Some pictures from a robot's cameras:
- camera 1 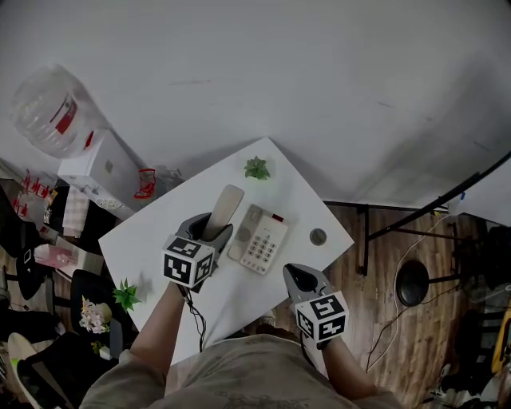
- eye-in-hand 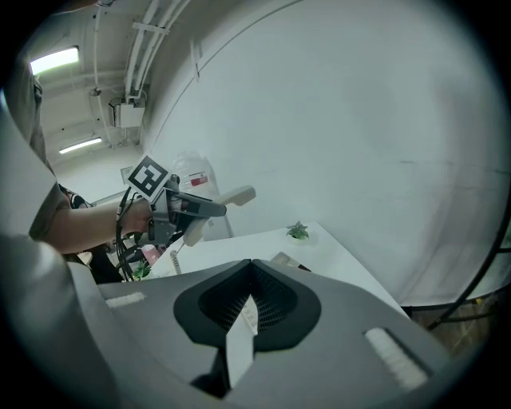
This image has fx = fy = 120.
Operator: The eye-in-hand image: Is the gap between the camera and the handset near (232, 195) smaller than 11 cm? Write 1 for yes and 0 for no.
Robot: 0
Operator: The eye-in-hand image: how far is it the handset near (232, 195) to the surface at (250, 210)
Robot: Approx. 64.7 cm.
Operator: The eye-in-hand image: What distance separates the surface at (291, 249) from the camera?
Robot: Approx. 46.7 cm.
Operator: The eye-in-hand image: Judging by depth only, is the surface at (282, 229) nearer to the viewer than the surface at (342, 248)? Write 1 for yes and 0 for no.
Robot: 0
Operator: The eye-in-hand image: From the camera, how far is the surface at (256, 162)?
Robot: Approx. 72.9 cm.
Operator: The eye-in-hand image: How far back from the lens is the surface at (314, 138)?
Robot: Approx. 48.9 cm.
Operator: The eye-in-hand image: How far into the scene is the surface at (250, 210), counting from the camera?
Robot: Approx. 90.2 cm.
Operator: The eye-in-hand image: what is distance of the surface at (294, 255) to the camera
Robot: Approx. 42.9 cm.
